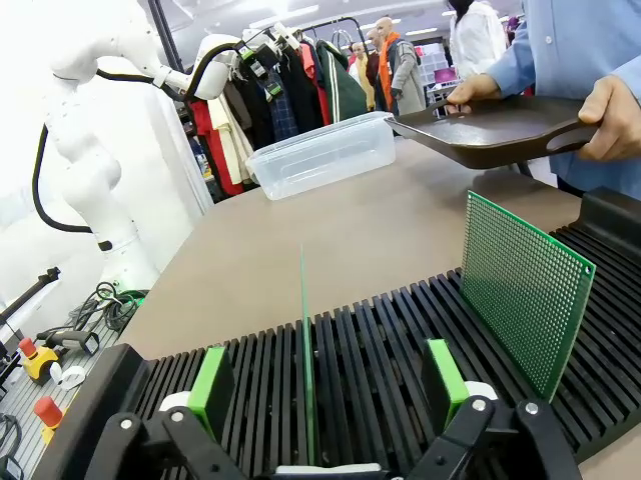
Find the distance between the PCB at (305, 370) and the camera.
Its depth is about 22.5 cm.
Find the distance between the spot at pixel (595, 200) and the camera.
Its depth is about 24.3 cm.
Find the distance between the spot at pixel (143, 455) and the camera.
Its depth is about 8.7 cm.
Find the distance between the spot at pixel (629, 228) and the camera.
Its depth is about 20.6 cm.
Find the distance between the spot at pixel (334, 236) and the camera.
Its depth is about 47.7 cm.
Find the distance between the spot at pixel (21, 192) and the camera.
Its depth is about 165.7 cm.
